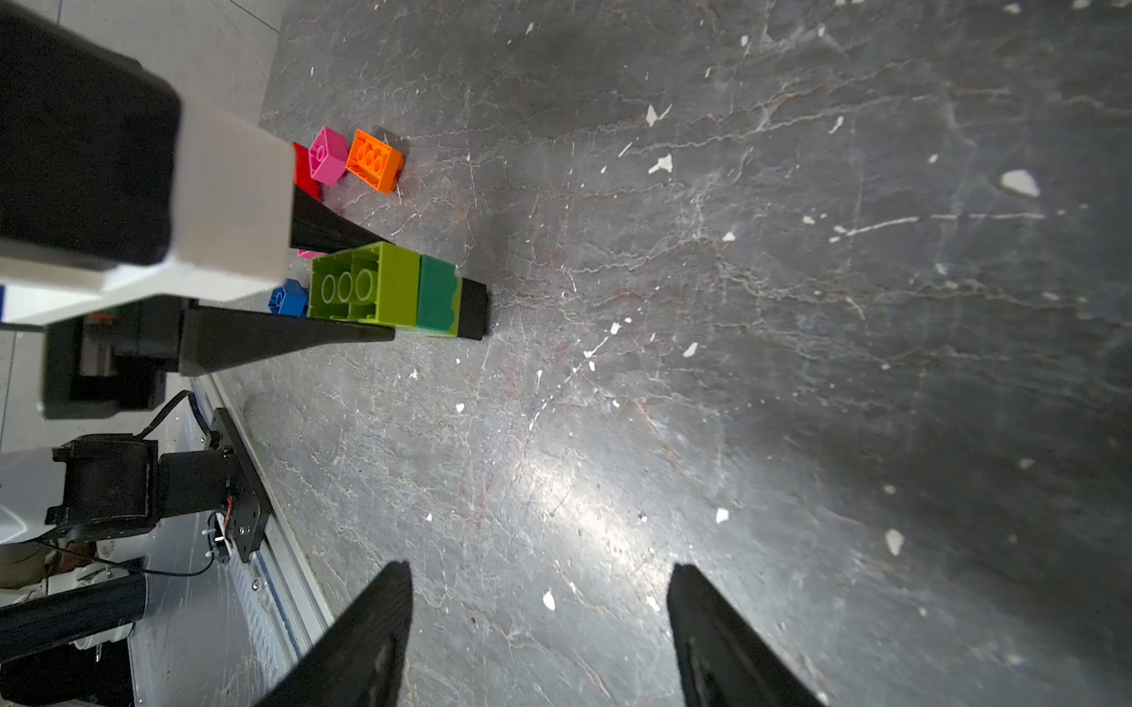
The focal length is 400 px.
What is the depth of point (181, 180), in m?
0.070
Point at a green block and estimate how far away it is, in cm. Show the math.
Position in the image: (363, 281)
Opposite edges: (312, 278), (419, 286)
Apparent size = sqrt((419 - 312)**2 + (286 - 278)**2) = 107 px
Real size ~ 5.2 cm
Depth = focal length * real size / apparent size = 400 * 5.2 / 107 = 19.4 cm
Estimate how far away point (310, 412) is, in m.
0.370
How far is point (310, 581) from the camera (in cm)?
34.1
